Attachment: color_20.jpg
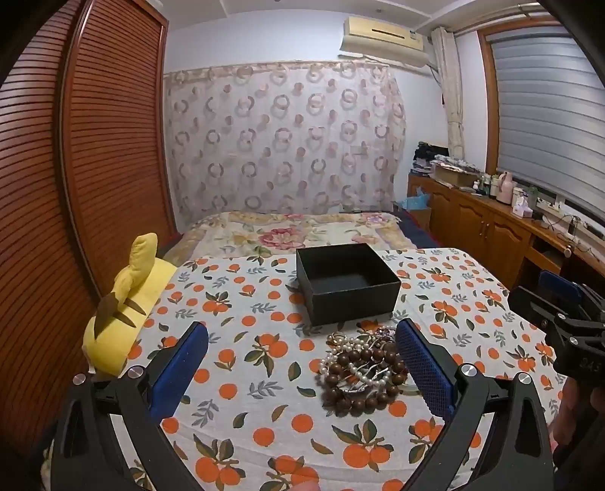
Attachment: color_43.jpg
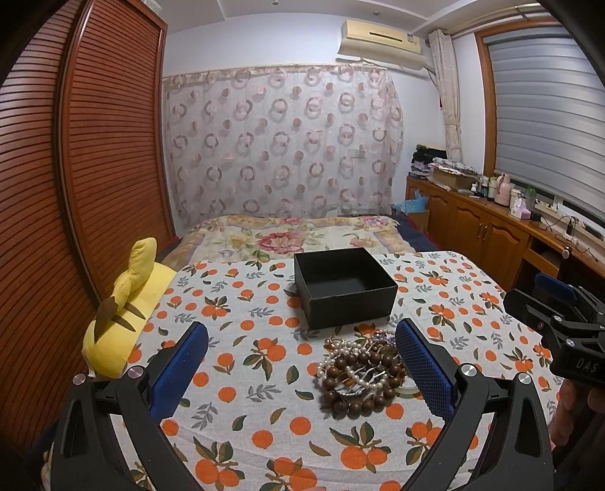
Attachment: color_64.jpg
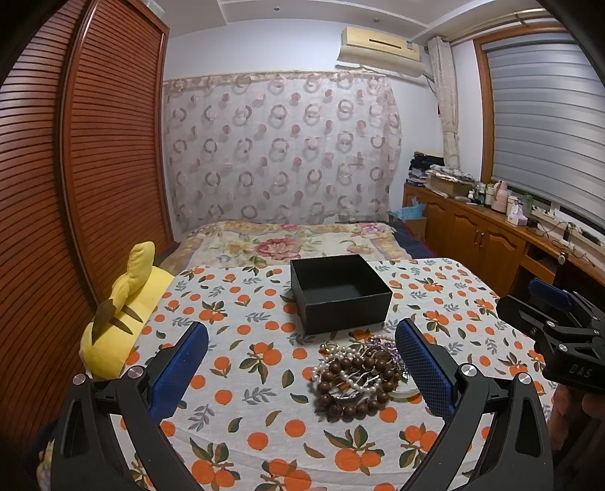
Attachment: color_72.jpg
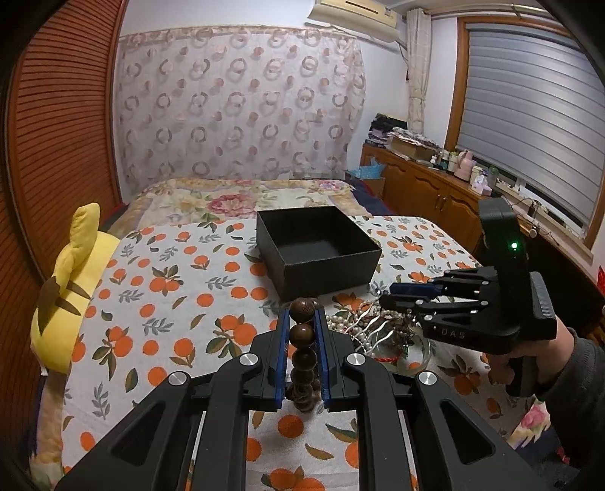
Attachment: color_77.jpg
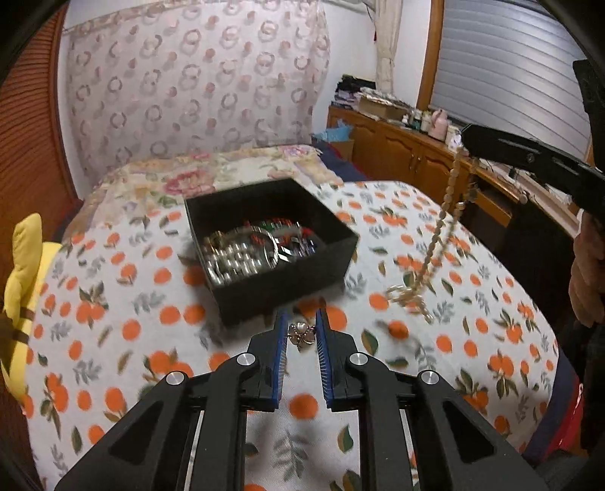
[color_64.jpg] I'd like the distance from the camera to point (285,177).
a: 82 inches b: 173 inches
a: 82 inches
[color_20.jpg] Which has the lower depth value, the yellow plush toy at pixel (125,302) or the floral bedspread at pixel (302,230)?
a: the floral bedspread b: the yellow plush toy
b: the yellow plush toy
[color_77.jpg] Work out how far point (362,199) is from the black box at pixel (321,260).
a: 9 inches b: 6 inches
a: 9 inches
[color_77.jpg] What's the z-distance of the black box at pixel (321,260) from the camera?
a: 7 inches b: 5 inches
a: 7 inches
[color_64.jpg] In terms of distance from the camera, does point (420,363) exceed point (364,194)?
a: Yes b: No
b: No
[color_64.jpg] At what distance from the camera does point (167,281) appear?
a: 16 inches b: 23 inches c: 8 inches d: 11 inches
b: 23 inches
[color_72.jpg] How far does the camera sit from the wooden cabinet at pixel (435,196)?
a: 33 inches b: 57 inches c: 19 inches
b: 57 inches
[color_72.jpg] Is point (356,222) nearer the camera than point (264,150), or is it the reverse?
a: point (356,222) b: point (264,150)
a: point (356,222)
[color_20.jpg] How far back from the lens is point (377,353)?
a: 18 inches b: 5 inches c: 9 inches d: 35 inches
c: 9 inches
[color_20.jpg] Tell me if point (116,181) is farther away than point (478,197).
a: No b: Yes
a: No
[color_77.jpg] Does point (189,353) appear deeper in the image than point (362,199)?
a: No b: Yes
a: No
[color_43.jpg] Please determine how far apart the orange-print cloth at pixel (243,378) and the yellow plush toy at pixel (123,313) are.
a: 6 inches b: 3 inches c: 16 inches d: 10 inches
c: 16 inches
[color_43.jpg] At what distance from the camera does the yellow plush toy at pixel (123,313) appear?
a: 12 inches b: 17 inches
b: 17 inches
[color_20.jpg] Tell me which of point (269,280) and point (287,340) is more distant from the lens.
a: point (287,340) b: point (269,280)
b: point (269,280)
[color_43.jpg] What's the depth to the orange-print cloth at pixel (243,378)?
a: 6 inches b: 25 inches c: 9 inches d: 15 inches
c: 9 inches
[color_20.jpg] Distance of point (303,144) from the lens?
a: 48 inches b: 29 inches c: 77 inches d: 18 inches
c: 77 inches
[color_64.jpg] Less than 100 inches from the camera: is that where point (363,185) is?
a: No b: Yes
b: Yes
